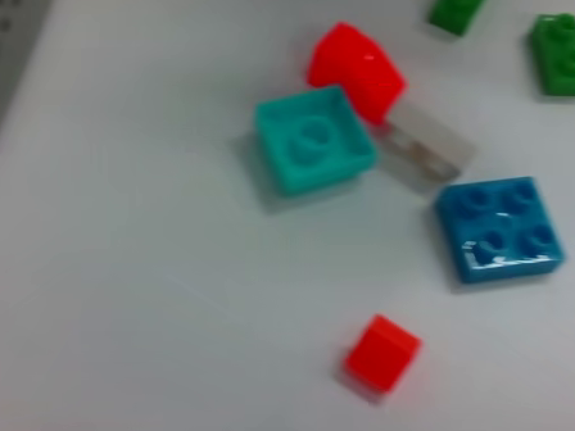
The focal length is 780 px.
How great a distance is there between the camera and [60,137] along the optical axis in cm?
26.3

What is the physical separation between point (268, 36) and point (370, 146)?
6.8cm

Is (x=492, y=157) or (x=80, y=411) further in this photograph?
(x=492, y=157)

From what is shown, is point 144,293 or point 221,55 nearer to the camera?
point 144,293

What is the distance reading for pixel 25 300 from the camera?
0.23m

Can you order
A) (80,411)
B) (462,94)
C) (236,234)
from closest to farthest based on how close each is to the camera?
(80,411)
(236,234)
(462,94)

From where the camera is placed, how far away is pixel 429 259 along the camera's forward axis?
25.6 cm

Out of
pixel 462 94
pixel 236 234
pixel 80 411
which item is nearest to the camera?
pixel 80 411

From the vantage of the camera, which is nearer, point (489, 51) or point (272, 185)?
point (272, 185)

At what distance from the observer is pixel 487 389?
23.7 centimetres

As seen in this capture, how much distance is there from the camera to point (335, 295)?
246 mm

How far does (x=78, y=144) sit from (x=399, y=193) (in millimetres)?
110

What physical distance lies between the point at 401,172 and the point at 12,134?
0.436 ft

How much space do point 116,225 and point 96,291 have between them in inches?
0.94

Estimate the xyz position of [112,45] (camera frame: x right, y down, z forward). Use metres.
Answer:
(-0.064, -0.063, 0.285)

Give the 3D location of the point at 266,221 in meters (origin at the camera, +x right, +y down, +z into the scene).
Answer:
(-0.007, 0.002, 0.256)

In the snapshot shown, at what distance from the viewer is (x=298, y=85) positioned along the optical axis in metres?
0.29

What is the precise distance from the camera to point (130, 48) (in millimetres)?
286

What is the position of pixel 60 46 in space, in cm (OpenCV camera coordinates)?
(-8.2, -6.2, 28.2)

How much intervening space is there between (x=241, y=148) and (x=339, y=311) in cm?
6.7

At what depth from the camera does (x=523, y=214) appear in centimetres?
25.8

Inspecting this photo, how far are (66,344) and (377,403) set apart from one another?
0.09 m

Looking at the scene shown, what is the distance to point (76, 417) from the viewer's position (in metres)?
0.22
